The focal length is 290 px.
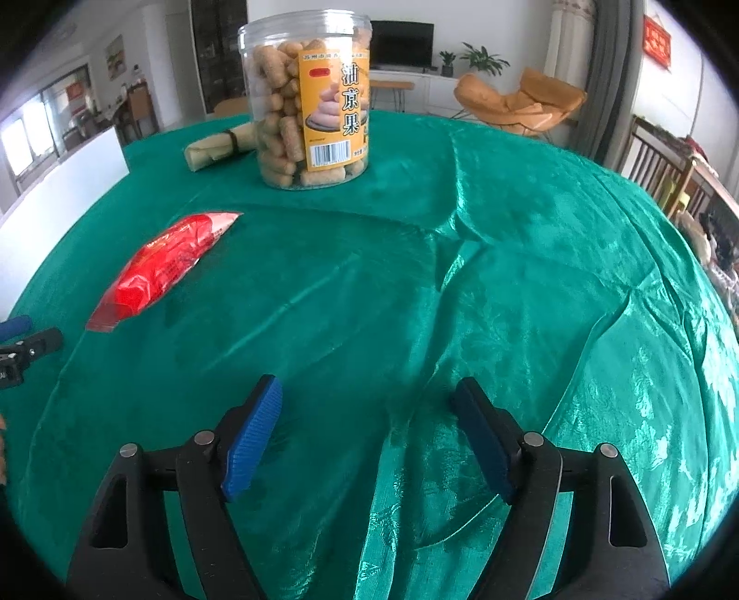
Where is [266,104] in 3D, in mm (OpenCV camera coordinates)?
(-78, -158, 172)

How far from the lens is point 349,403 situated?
0.117 metres

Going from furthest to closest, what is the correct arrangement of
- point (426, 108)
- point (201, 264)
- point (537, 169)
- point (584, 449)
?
point (426, 108) → point (537, 169) → point (201, 264) → point (584, 449)

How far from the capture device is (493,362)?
12.8 cm

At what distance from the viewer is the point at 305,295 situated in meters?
0.154

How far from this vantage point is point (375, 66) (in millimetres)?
2013

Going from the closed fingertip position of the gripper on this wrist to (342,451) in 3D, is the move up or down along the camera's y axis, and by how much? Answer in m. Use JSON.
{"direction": "down", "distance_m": 0.022}

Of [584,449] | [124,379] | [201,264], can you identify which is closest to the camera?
[584,449]

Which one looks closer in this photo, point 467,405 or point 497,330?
point 467,405

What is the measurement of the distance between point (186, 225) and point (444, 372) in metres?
0.182

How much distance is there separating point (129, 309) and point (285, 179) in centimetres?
16.2

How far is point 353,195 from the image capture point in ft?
0.716

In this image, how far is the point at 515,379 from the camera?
0.122 metres

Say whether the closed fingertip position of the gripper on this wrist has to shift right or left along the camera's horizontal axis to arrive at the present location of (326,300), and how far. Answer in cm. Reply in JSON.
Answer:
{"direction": "left", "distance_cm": 2.2}

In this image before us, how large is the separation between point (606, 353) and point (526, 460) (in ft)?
0.396

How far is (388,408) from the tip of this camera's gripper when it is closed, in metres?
0.017

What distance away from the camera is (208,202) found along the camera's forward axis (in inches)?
8.77

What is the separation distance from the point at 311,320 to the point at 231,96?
3623mm

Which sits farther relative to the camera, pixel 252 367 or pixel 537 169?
pixel 537 169

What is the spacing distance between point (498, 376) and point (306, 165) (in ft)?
0.664

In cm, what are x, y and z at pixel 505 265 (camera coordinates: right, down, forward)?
(9.2, -2.7, 17.1)

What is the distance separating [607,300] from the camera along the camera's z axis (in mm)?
154

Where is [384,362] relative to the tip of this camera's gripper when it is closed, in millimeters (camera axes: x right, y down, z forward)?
(7, -11, 0)

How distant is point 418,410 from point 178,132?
2.399 feet

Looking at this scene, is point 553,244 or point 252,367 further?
point 553,244

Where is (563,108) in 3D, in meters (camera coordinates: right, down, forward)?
(1.317, -1.318, 1.209)

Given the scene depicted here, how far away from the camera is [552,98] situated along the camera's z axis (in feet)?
4.123
